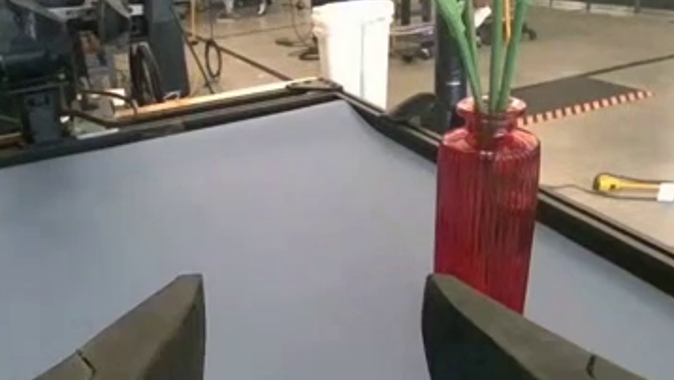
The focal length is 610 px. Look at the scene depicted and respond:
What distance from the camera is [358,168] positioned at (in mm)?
601

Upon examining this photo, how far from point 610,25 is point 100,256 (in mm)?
5470

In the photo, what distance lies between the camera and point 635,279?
411 millimetres

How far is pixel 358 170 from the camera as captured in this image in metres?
0.601

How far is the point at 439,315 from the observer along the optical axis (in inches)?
3.85

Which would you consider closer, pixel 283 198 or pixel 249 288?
pixel 249 288

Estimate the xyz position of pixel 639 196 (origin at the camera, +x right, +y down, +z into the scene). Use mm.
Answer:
(1150, 27, 2504)

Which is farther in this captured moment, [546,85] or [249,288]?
[546,85]

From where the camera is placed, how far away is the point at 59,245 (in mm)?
479

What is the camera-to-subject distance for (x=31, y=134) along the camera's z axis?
2.201 ft

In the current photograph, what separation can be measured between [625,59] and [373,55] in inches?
74.00

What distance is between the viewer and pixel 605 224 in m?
0.448

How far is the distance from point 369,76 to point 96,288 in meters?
3.252

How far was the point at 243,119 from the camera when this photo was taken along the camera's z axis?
2.520ft

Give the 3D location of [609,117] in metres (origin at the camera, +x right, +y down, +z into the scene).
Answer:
(1.373, -0.368, 3.312)

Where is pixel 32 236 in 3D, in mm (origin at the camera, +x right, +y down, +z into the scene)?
(-262, 40, 495)

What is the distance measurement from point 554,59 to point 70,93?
4189 millimetres

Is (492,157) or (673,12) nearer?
(492,157)

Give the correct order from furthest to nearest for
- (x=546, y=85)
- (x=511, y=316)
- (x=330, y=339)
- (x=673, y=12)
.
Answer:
(x=673, y=12)
(x=546, y=85)
(x=330, y=339)
(x=511, y=316)

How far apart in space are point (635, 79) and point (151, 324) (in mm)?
4246

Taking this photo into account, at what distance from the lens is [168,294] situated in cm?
9.1

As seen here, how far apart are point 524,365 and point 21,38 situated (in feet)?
1.696

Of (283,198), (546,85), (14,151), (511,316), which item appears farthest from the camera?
(546,85)
